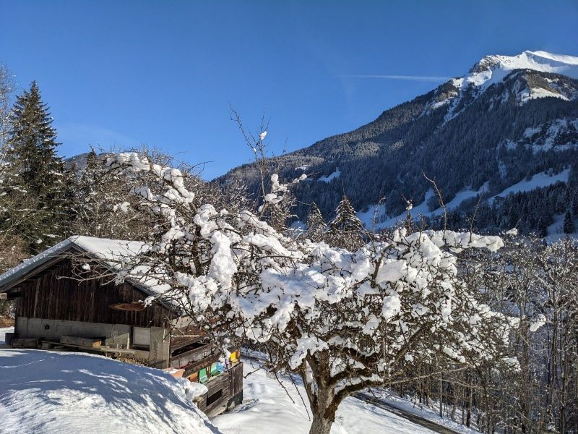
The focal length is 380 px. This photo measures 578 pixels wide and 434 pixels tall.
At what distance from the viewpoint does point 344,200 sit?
8070mm

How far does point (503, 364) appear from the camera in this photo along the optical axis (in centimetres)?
650

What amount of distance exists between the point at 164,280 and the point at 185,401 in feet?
10.6

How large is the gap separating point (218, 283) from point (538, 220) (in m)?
80.8

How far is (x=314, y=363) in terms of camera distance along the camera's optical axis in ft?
19.1

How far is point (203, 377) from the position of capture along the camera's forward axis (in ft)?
36.0

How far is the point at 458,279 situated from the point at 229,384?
990 cm

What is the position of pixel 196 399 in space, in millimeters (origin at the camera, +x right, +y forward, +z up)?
(-2186, 8891, -4295)

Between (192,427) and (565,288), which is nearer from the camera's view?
(192,427)

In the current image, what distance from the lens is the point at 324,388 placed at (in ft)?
19.7

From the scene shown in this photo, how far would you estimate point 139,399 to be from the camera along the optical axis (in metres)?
5.68

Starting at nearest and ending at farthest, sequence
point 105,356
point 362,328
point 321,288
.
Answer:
1. point 321,288
2. point 362,328
3. point 105,356

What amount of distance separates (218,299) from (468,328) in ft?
11.2

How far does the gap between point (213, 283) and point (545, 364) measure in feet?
85.4

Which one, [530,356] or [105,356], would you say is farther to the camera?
[530,356]

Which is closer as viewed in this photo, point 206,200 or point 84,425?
point 84,425

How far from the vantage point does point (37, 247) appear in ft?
86.9

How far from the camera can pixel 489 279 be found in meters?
15.6

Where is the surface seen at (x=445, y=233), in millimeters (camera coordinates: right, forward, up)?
(1981, 4781, -206)

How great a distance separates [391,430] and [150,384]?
13.4 metres

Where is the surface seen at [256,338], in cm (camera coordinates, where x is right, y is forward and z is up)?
(-40, 466, -150)

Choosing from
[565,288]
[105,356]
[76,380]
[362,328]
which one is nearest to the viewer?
[362,328]

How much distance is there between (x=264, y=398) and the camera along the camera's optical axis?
1457cm
